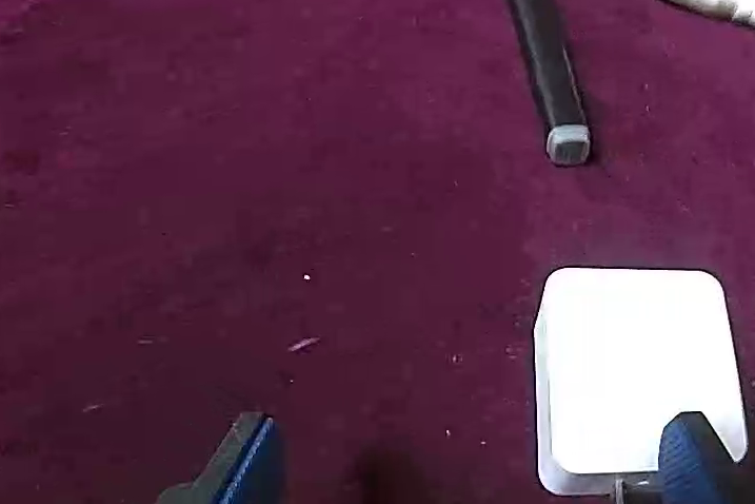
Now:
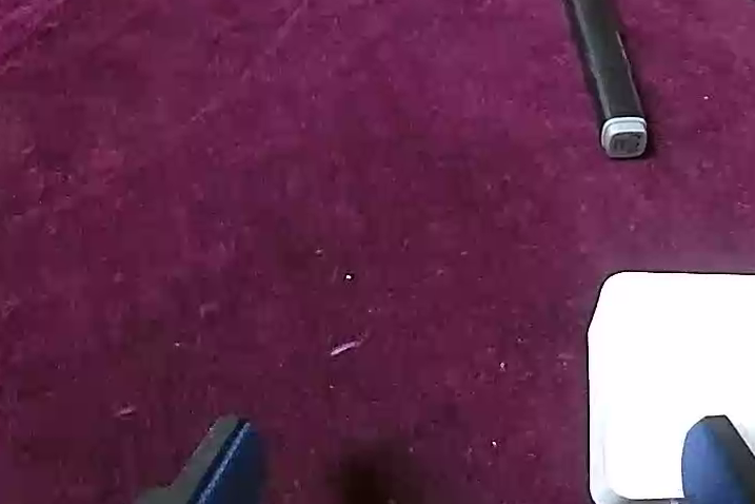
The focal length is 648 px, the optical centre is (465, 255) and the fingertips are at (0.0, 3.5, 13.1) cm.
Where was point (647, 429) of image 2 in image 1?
[596, 417]
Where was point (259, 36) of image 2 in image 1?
[222, 44]
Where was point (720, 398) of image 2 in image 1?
[667, 386]
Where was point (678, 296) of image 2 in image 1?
[620, 291]
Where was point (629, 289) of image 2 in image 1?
[572, 285]
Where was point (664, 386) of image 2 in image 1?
[614, 376]
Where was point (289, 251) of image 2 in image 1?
[251, 252]
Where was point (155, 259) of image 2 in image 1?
[122, 260]
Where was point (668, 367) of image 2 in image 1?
[615, 357]
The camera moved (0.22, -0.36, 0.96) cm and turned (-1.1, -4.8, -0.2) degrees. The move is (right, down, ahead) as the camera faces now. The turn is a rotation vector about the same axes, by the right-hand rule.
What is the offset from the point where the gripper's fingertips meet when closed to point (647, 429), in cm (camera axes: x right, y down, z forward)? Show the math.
Same point in image 1: (596, 417)
Lens distortion: too large to triangulate
Depth by eye ~ 12.4 cm
Right of the camera ~ 3.7 cm
Down from the camera ~ 3.5 cm
Offset = (right, down, depth) - fingertips = (3.7, 3.5, 12.4) - (0.0, 3.5, 13.1) = (3.7, 0.0, -0.7) cm
Between the fingers? maybe
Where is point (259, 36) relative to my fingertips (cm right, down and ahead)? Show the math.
Same point in image 1: (222, 44)
Lens distortion: too large to triangulate
Depth by eye ~ 23.2 cm
Right of the camera ~ -8.0 cm
Down from the camera ~ -8.5 cm
Offset = (right, down, depth) - fingertips = (-8.0, -8.5, 23.2) - (0.0, 3.5, 13.1) = (-8.0, -12.0, 10.1) cm
Between the fingers? no
